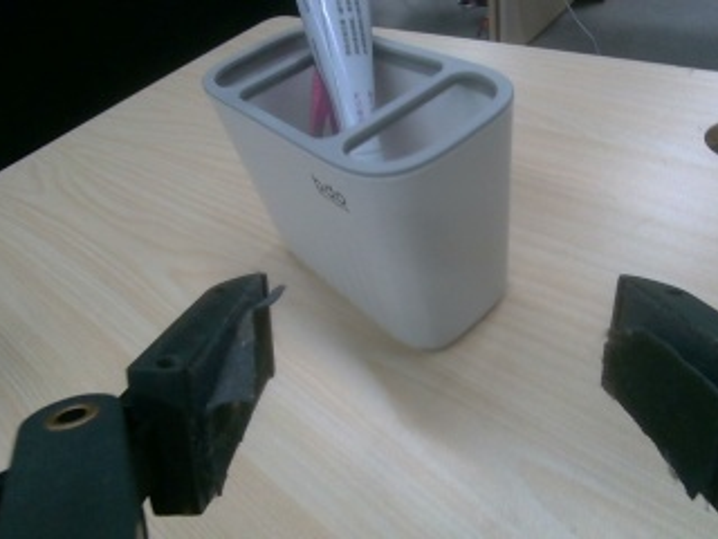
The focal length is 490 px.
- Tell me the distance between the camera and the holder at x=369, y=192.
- The holder at x=369, y=192 sits about 0.165 m away.
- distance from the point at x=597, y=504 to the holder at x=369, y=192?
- About 0.147 m apart.
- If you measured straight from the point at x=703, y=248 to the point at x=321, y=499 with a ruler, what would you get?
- Just about 0.231 m.
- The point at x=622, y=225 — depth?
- It's about 0.270 m away.
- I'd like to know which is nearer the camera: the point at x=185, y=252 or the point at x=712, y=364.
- Pretty sure it's the point at x=712, y=364.
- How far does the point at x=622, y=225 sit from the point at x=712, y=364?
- Roughly 0.229 m.
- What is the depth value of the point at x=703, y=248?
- Roughly 0.247 m from the viewpoint.
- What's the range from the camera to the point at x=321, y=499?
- 0.207 m from the camera.
